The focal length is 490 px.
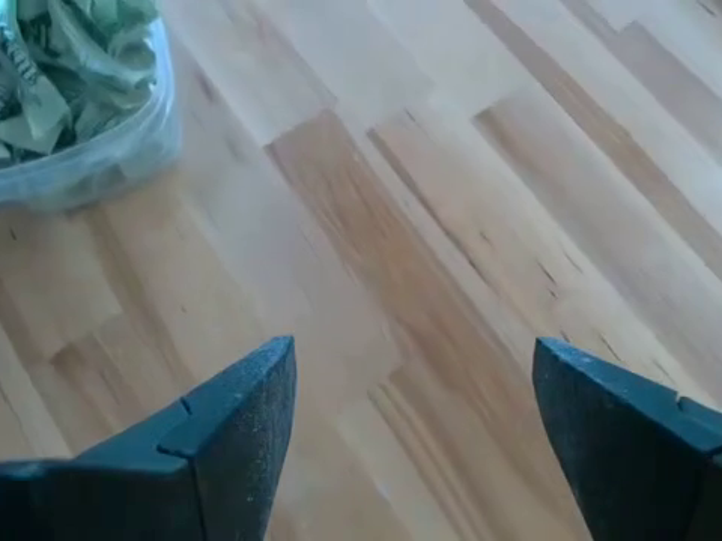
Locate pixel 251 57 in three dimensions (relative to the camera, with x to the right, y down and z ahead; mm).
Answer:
(-54, -105, 241)

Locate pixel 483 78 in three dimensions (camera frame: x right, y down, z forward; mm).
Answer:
(61, -96, 242)

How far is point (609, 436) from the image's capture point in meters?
0.076

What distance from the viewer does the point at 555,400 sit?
93 mm

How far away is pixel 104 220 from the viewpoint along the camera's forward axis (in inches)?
8.48

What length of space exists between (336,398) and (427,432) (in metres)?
0.039

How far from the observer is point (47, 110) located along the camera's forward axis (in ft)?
0.615

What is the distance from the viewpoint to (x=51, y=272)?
20.8 centimetres

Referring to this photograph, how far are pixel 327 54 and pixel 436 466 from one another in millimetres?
198

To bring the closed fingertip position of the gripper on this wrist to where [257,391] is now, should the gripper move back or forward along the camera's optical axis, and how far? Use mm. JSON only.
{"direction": "back", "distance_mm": 29}

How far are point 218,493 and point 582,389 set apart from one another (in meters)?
0.061

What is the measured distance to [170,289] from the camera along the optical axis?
208mm

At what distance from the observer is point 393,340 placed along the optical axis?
205mm

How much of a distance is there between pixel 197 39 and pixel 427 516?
0.242m

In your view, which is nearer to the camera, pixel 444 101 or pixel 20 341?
pixel 20 341

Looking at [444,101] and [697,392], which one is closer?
[697,392]

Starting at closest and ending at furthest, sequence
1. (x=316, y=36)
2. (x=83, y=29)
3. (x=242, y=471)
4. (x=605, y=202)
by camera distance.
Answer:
(x=242, y=471), (x=83, y=29), (x=605, y=202), (x=316, y=36)

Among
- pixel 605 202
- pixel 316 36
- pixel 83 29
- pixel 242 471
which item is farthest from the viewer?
pixel 316 36

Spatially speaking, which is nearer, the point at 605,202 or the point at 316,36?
the point at 605,202

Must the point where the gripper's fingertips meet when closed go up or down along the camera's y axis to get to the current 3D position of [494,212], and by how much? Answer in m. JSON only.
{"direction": "up", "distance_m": 0.046}

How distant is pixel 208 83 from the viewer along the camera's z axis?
236mm

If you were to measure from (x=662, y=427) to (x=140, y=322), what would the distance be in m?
0.192

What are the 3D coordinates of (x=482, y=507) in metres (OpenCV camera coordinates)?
(0.047, 0.093, 0.188)

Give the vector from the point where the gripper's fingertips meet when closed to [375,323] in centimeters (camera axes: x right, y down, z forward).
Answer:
(-0.7, 0.4, 9.8)

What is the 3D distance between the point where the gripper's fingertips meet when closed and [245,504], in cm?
4.8

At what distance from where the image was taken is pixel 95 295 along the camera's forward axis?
20.6cm

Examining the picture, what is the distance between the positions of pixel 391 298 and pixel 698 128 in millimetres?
179
